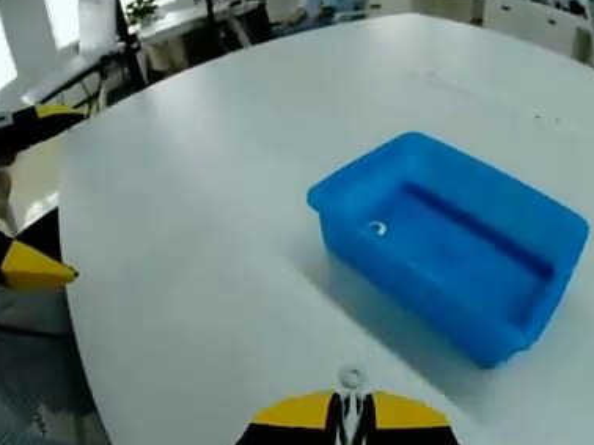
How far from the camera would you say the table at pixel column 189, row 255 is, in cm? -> 27.1cm
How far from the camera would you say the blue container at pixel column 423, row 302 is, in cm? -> 18.2cm
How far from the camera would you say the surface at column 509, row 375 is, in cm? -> 15.6cm
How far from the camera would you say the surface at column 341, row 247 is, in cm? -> 22.7cm
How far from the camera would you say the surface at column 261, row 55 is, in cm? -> 67.7cm
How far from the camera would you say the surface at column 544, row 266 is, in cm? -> 19.7cm
